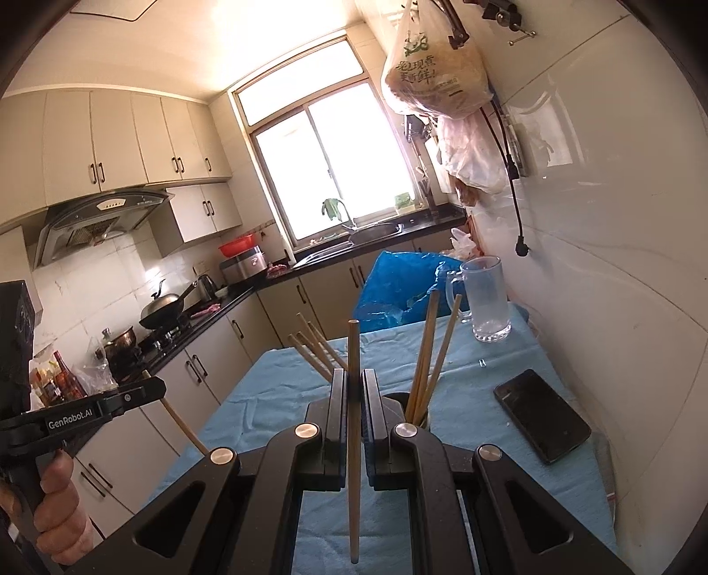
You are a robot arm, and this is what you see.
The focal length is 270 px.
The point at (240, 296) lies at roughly 65.7 in from the camera.
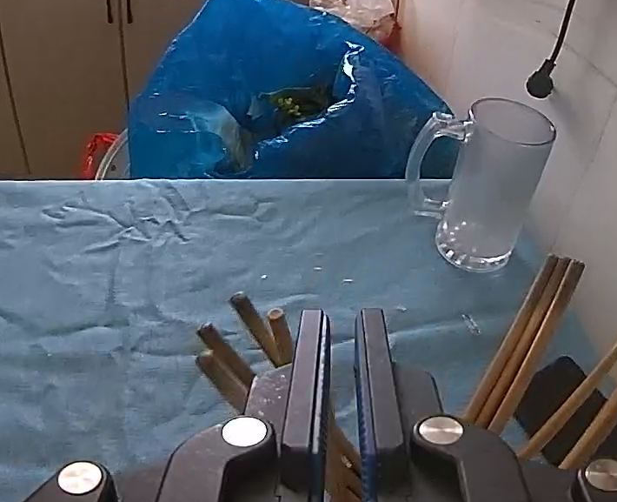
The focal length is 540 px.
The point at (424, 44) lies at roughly 42.3 in from the camera.
